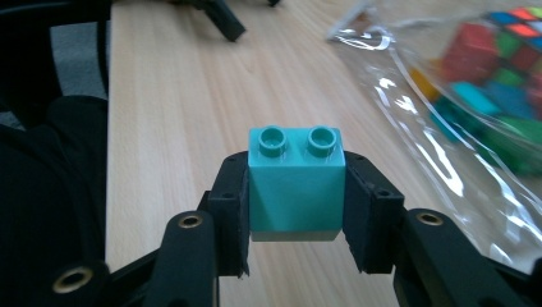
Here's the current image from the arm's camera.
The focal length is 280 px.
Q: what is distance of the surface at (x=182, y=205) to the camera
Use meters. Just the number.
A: 0.178
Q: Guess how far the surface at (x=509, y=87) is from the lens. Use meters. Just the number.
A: 0.201
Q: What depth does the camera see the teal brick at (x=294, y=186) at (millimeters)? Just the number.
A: 90
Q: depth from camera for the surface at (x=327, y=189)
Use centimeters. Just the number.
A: 9.0
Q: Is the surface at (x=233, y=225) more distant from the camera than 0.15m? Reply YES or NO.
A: NO
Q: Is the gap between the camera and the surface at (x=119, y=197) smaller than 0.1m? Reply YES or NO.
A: NO
